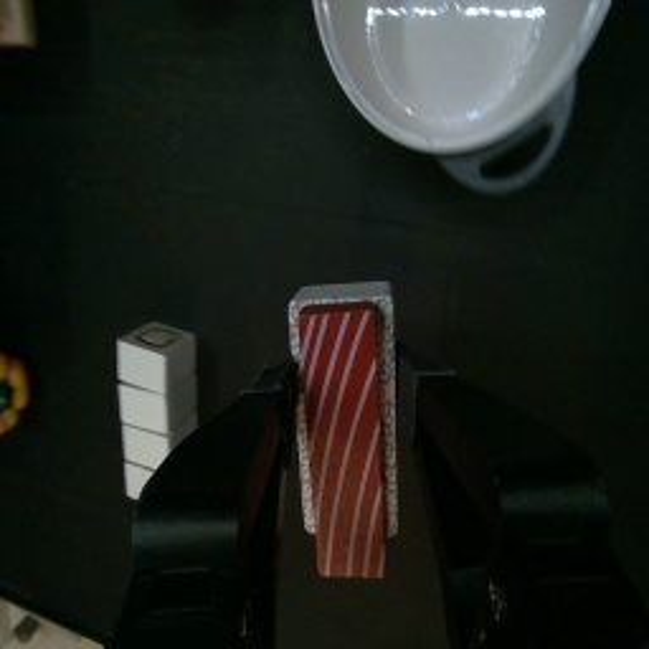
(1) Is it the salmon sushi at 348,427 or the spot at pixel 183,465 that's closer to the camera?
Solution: spot at pixel 183,465
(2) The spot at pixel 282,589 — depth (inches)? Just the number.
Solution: 11.4
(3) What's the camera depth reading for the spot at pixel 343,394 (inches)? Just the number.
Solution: 5.1
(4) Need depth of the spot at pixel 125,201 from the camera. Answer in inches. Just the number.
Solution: 10.9
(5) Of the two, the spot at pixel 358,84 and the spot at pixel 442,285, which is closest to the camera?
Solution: spot at pixel 358,84
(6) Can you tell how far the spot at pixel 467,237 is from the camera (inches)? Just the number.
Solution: 8.3
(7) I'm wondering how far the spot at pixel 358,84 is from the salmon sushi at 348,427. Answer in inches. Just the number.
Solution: 4.8
